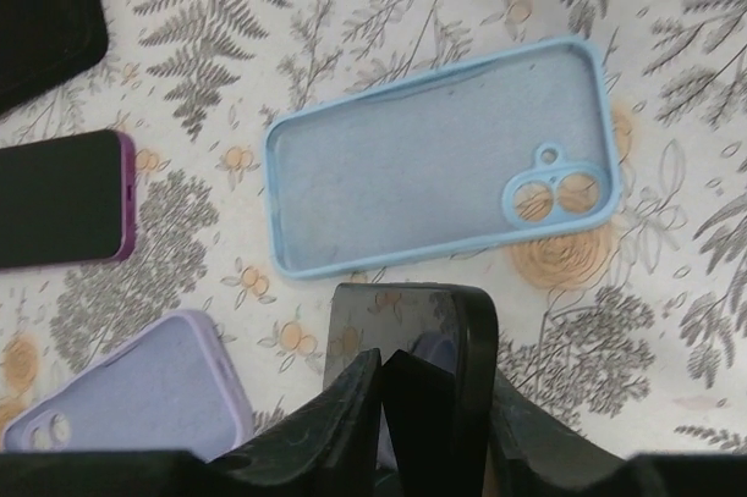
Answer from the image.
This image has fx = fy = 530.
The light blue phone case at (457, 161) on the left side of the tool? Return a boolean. false
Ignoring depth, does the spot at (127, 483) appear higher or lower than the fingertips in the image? lower
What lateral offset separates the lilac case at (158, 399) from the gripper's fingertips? left: 0.138 m
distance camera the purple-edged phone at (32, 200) around 0.292 m
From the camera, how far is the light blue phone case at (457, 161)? around 0.223 m
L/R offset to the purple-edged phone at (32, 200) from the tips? left: 0.225 m
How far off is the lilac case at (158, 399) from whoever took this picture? around 0.263 m
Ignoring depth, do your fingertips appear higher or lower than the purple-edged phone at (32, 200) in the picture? lower
